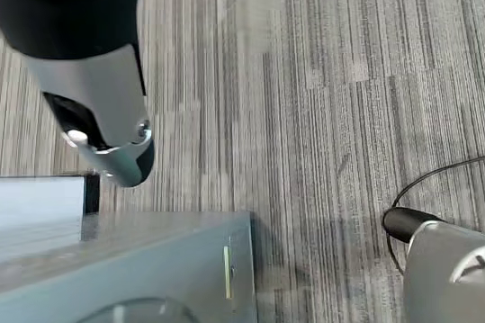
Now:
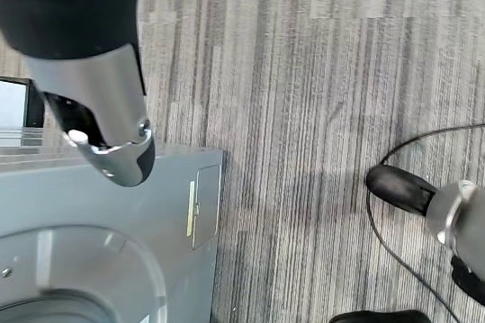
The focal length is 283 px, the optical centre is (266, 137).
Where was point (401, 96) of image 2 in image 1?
[398, 143]
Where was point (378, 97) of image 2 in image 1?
[378, 146]
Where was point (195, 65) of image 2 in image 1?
[218, 141]
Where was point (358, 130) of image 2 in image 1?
[366, 177]
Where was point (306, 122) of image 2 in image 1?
[319, 177]
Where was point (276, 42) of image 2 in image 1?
[283, 113]
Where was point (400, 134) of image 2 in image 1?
[405, 177]
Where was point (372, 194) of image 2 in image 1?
[391, 237]
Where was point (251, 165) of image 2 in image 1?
[276, 222]
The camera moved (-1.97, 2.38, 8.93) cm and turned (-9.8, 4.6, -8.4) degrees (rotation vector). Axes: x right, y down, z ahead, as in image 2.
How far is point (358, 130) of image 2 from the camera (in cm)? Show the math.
In image 1: (366, 177)
Lens distortion: small
Without the rotation = (366, 177) rotated by (9.8, -4.6, 8.4) degrees = (337, 140)
Parallax in x = 337 - 358 = -21 px
Pixels from centre = 337 - 266 = 71 px
Depth = (focal length * move right - pixels from centre * move ahead) / parallax = (283 * (-1.97) - 71 * 8.93) / (-21) = (-557.51 - 634.03) / (-21) = -1191.54 / (-21) = 56.7 cm
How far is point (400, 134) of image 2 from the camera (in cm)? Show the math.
In image 1: (405, 177)
Lens distortion: small
Without the rotation = (405, 177) rotated by (9.8, -4.6, 8.4) degrees = (373, 145)
Parallax in x = 373 - 400 = -27 px
Pixels from centre = 373 - 266 = 107 px
Depth = (focal length * move right - pixels from centre * move ahead) / parallax = (283 * (-1.97) - 107 * 8.93) / (-27) = (-557.51 - 955.51) / (-27) = -1513.02 / (-27) = 56.0 cm
